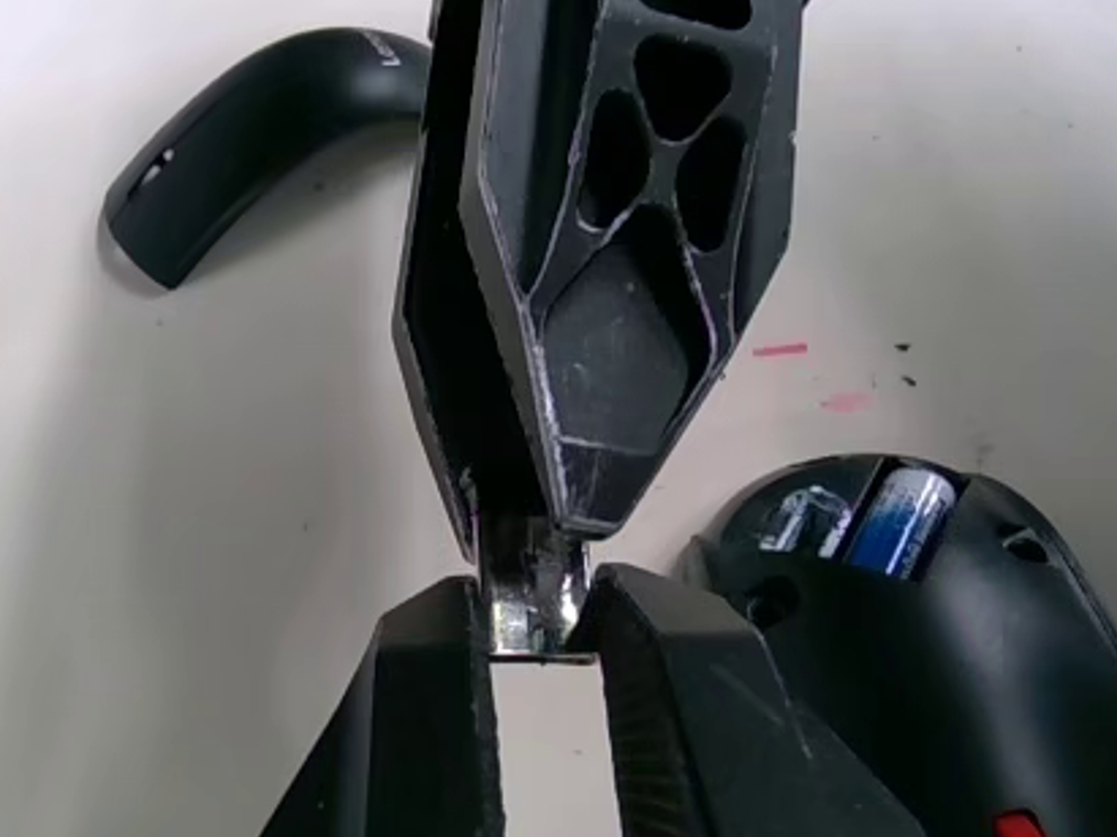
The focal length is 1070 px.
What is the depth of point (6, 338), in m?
0.30
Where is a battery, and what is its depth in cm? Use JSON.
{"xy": [903, 512], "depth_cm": 18.0}
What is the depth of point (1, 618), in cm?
24.2
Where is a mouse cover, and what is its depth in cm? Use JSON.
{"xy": [248, 120], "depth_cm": 29.5}
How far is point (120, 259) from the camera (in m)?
0.31
